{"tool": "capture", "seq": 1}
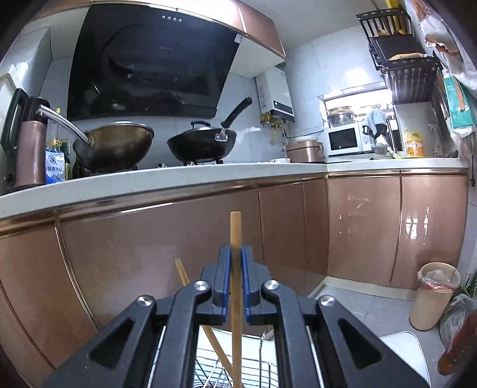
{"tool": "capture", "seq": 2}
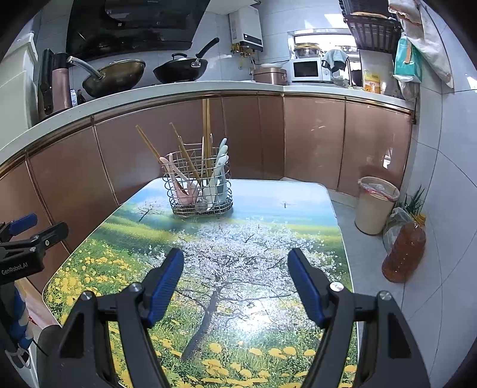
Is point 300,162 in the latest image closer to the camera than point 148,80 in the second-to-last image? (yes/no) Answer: No
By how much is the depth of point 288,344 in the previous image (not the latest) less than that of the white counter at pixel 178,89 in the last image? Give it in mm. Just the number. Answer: 520
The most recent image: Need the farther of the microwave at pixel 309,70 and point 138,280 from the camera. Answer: microwave at pixel 309,70
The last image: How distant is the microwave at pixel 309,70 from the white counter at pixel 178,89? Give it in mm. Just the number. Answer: 1357
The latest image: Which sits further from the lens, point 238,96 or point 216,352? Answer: point 238,96
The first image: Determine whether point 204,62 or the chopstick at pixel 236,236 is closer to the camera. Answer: chopstick at pixel 236,236
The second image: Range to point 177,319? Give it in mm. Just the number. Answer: 204
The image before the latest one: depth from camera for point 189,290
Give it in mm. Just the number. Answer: 79
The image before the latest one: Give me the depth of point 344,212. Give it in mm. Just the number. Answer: 901
